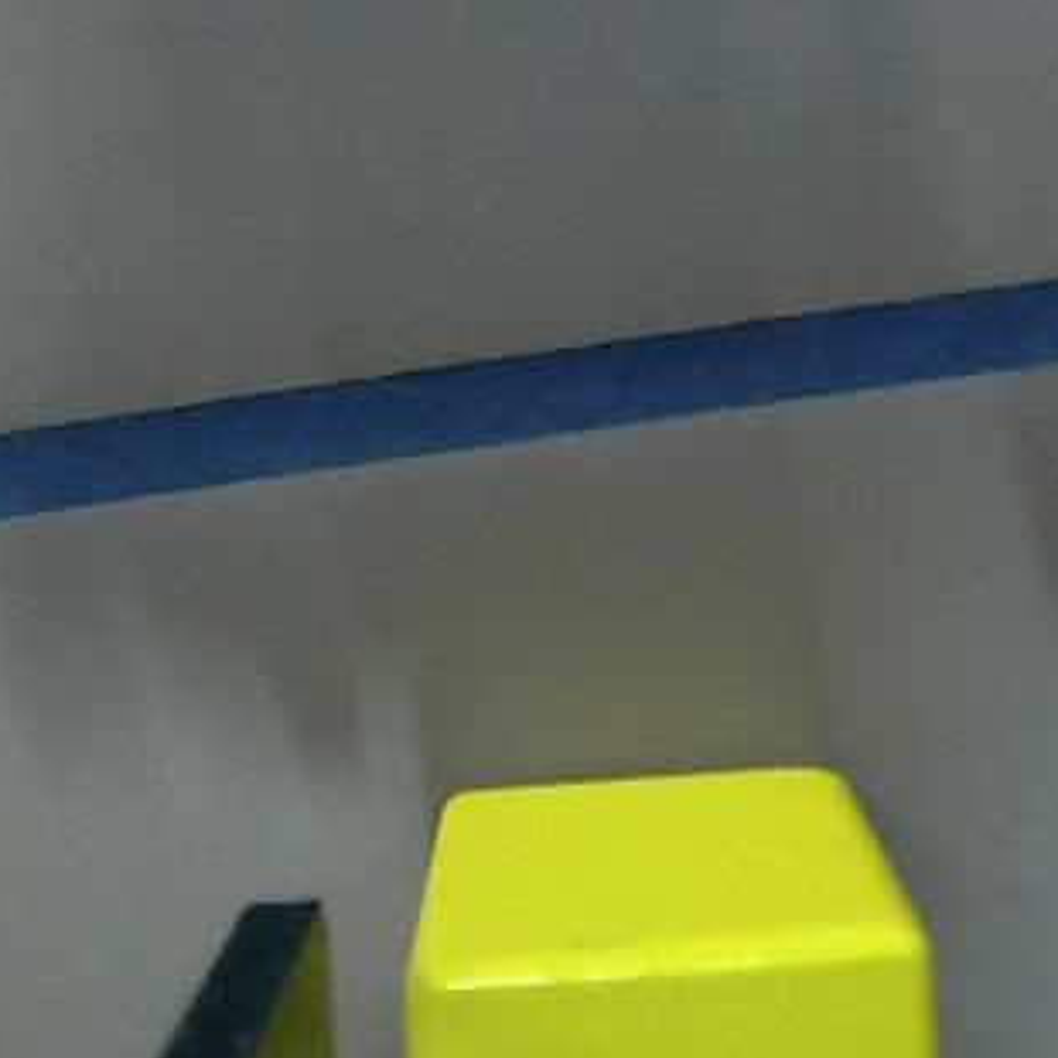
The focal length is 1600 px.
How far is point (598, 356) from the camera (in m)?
0.196
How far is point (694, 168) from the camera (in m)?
0.193
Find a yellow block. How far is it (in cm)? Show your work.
Location: (674, 974)
Edge pixels: (407, 1008), (930, 1008)
Size in pixels = 930 - 407 = 523 px
Real size: about 5.0 cm
Depth = focal length * real size / size in pixels = 1600 * 5.0 / 523 = 15.3 cm
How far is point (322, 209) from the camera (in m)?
0.192
